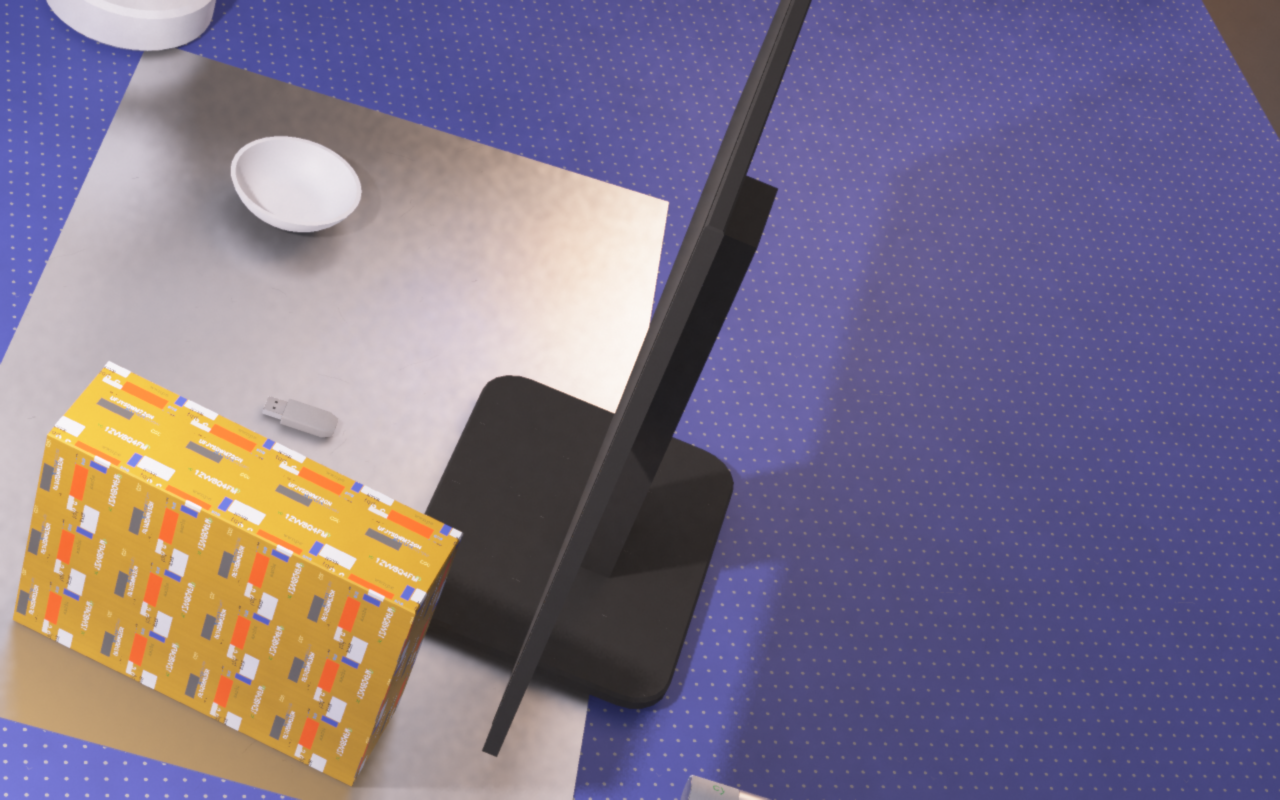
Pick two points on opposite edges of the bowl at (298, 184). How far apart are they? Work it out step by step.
Real span ≈ 8.2 cm
Edge pixels: (234, 184), (360, 184)
Span in the image = 360 − 234 = 126 px
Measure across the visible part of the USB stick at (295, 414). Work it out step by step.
Real span ≈ 4.4 cm
Edge pixels: (265, 404), (335, 427)
Span in the image = √((335 − 265)² + (427 − 404)²) = 74 px
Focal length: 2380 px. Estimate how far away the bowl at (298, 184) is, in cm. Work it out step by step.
Depth = focal length × real span / span in the image = 2380 × 8.2 / 126 = 154.9 cm
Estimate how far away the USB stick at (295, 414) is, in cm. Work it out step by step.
Depth = focal length × real span / span in the image = 2380 × 4.4 / 74 = 141.5 cm
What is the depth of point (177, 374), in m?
1.435
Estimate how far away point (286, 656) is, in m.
1.217
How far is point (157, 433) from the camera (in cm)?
119.6
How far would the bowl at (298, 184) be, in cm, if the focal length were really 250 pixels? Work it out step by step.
Depth = focal length × real span / span in the image = 250 × 8.2 / 126 = 16.3 cm
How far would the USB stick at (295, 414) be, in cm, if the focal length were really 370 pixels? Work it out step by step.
Depth = focal length × real span / span in the image = 370 × 4.4 / 74 = 22.0 cm
